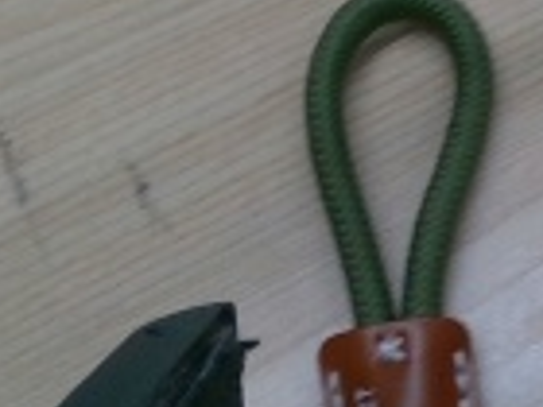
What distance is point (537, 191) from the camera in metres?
0.145

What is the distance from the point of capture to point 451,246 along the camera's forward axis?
0.146 meters

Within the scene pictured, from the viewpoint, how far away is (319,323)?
148mm

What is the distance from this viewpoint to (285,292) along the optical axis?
0.496 ft

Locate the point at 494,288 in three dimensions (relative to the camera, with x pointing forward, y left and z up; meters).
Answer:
(0.141, -0.038, -0.014)

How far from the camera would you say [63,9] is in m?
0.184

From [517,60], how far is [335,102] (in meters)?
0.035

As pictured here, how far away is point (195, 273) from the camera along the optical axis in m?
0.157

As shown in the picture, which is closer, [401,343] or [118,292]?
[401,343]

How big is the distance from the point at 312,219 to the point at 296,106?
0.89 inches

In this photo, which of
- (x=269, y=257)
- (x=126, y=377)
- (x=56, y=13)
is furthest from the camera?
(x=56, y=13)

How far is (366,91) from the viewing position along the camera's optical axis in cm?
16.1

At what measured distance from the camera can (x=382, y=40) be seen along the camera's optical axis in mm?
164

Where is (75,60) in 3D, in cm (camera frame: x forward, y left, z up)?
(17.9, 3.7, 2.7)

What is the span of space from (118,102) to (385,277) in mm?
64

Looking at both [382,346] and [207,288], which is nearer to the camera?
[382,346]

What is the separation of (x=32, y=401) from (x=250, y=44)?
77 mm

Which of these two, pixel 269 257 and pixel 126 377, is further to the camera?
pixel 269 257

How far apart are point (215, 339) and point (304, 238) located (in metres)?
0.063

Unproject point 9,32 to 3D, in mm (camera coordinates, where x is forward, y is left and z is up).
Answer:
(185, 50, 33)

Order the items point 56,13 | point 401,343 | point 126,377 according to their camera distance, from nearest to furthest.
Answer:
point 126,377 → point 401,343 → point 56,13

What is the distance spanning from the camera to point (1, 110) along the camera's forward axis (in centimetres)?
17.9

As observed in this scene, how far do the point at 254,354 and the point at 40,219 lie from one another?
0.162 feet
